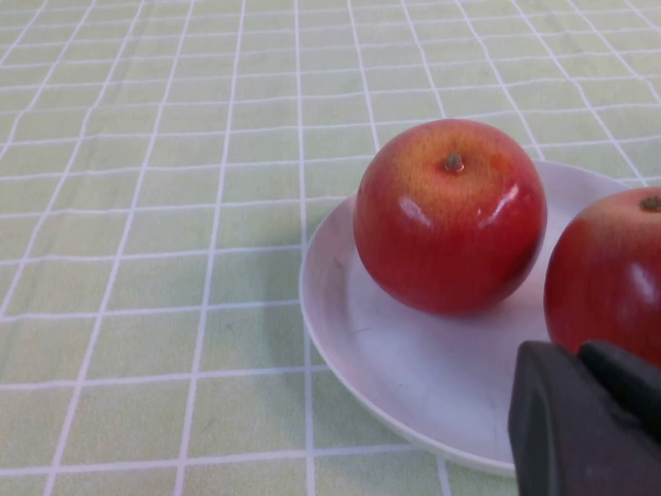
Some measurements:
<question>Check whether the width of the apple seen at 450,211 is under 0.14 m.</question>
<answer>yes</answer>
<question>Range to the apple seen at 450,211 in metres?</question>
<answer>0.232 m</answer>
<question>What's the distance to the white plate from the camera position in metres?</question>
<answer>0.258 m</answer>
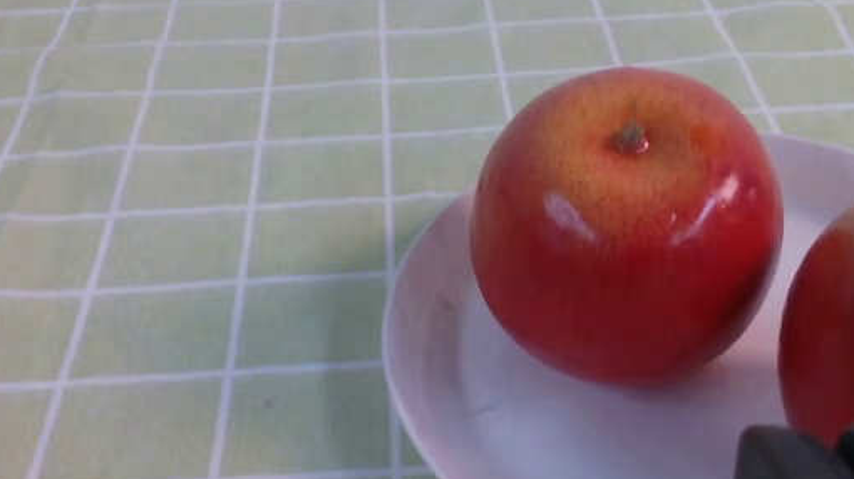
<question>Range to the apple seen at 627,220 in metres?</question>
<answer>0.232 m</answer>
